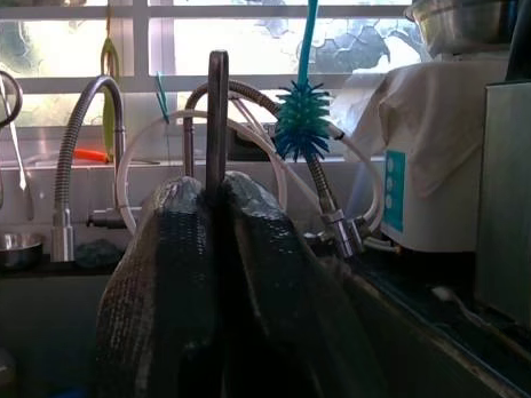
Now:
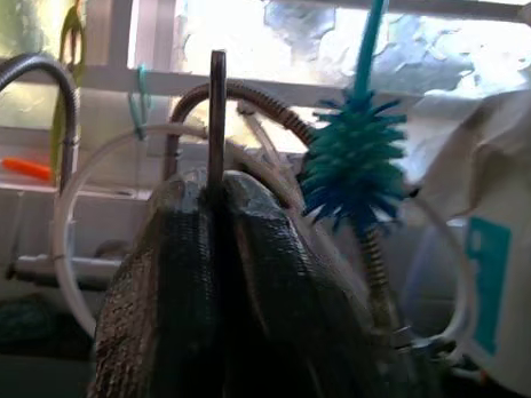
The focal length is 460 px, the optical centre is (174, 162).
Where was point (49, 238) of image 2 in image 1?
[114, 196]
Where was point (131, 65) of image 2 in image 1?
[150, 73]
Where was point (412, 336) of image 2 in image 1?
[344, 215]
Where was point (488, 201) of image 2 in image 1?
[393, 139]
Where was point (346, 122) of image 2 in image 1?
[294, 98]
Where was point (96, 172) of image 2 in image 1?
[135, 149]
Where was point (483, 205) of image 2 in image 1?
[391, 142]
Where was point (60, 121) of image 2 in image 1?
[111, 117]
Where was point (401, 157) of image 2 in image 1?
[327, 114]
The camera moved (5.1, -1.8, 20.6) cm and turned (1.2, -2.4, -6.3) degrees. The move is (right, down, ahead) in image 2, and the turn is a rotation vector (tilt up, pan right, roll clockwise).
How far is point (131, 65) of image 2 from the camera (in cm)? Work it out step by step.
Same point in image 1: (150, 73)
Lens distortion: small
Corrected for the turn = (150, 73) rotated by (-1.2, 2.4, 6.3) degrees = (179, 82)
Parallax in x = 179 - 131 = 48 px
Pixels from centre = 179 - 174 = 5 px
Depth = (focal length * move right - pixels from centre * move ahead) / parallax = (460 * 5.1 - 5 * 20.6) / 48 = (2346 - 103) / 48 = 2243 / 48 = 46.7 cm
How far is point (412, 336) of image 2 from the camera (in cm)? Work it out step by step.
Same point in image 1: (344, 215)
Lens distortion: small
Corrected for the turn = (344, 215) rotated by (-1.2, 2.4, 6.3) degrees = (359, 246)
Parallax in y = 246 - 336 = -90 px
Pixels from centre = 246 - 162 = 84 px
Depth = (focal length * move down - pixels from centre * move ahead) / parallax = (460 * (-1.8) - 84 * 20.6) / (-90) = (-828 - 1730.4) / (-90) = -2558.4 / (-90) = 28.4 cm
